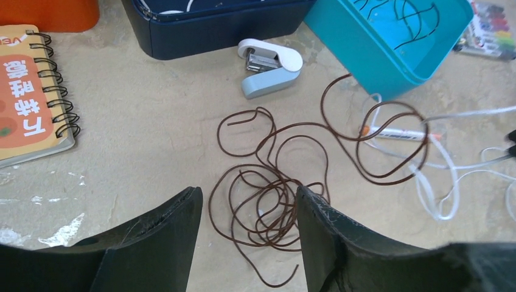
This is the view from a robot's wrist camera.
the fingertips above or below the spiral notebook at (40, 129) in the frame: Below.
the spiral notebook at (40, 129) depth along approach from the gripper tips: 6.0 centimeters.
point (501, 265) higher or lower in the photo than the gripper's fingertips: Lower.
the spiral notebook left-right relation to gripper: Left.
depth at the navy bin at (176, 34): 22.0 centimeters.
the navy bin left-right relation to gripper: Left.
